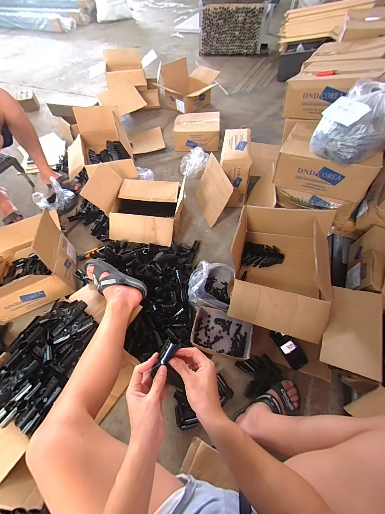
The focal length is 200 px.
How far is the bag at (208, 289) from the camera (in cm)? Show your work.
Opposite edges: (216, 262), (216, 309)
True size across the view: about 19.4 cm
Size in pixels = 309 - 262 = 47 px
Depth = focal length * true size / size in pixels = 200 * 19.4 / 47 = 82.6 cm
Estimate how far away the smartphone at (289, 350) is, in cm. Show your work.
Opposite edges: (273, 331), (299, 369)
True size across the view: about 17.3 cm
Size in pixels = sqrt((299 - 273)^2 + (369 - 331)^2) = 46 px
Depth = focal length * true size / size in pixels = 200 * 17.3 / 46 = 75.2 cm
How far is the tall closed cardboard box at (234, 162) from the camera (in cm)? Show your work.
Opposite edges: (235, 129), (235, 207)
True size across the view: about 42.7 cm
Size in pixels = 207 - 129 = 78 px
Depth = focal length * true size / size in pixels = 200 * 42.7 / 78 = 109.5 cm
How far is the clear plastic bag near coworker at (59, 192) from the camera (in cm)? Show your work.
Opposite edges: (32, 195), (77, 196)
True size across the view: about 26.0 cm
Size in pixels = sqrt((77 - 32)^2 + (196 - 195)^2) = 45 px
Depth = focal length * true size / size in pixels = 200 * 26.0 / 45 = 115.6 cm
